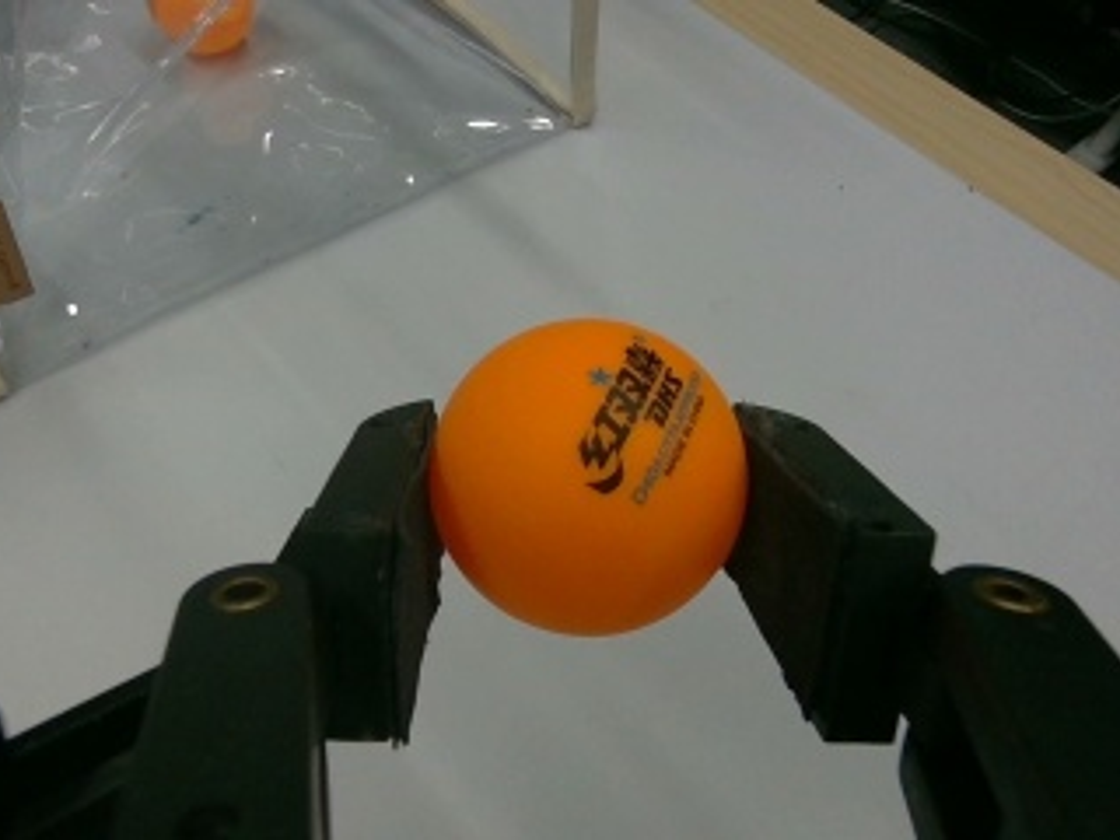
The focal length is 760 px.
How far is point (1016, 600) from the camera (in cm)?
6.6
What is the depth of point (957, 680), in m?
0.062
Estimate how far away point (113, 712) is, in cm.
6.4
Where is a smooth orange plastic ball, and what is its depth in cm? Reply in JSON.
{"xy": [586, 477], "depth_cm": 7.8}
